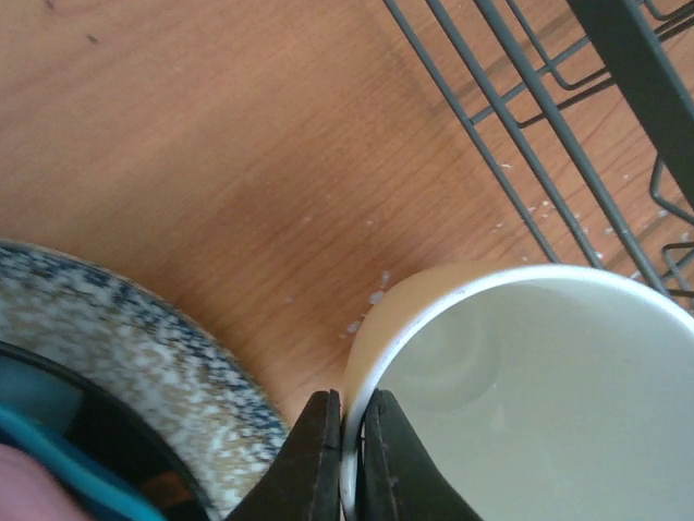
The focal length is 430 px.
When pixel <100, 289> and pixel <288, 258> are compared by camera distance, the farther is pixel <288, 258>.
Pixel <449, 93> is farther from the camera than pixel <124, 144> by 0.03 meters.
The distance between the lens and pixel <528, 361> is 0.14 meters.
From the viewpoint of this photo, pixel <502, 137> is 0.20 meters away.
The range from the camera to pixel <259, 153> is 0.17 meters.
